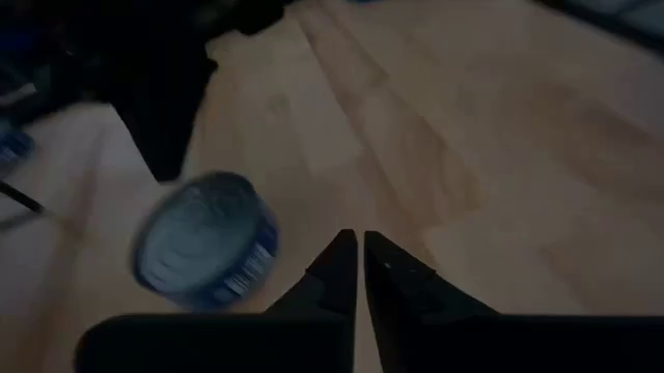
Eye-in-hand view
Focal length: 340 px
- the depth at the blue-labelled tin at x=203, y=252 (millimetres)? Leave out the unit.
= 188
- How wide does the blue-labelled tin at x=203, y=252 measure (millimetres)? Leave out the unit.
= 79
